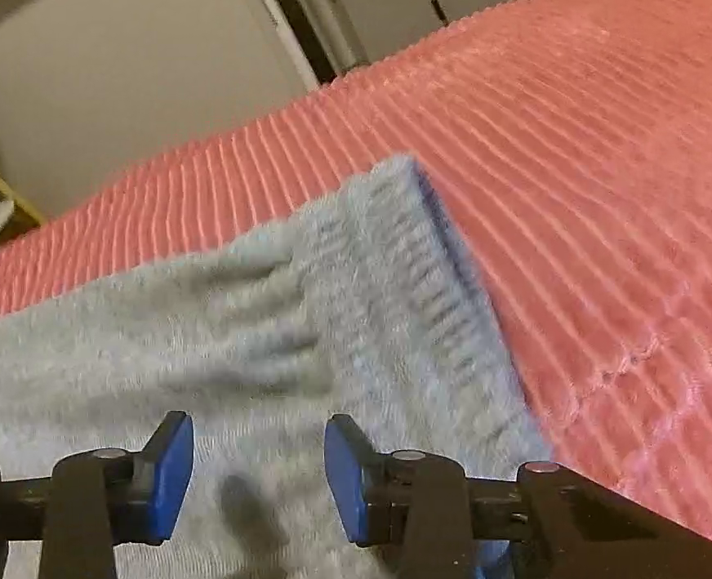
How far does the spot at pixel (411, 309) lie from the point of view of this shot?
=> About 0.165 m from the camera.
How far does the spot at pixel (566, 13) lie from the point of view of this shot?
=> About 0.478 m from the camera.
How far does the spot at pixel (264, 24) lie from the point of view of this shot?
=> About 1.680 m from the camera.
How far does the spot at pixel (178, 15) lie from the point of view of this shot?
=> About 1.621 m from the camera.
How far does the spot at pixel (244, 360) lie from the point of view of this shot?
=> About 0.199 m from the camera.
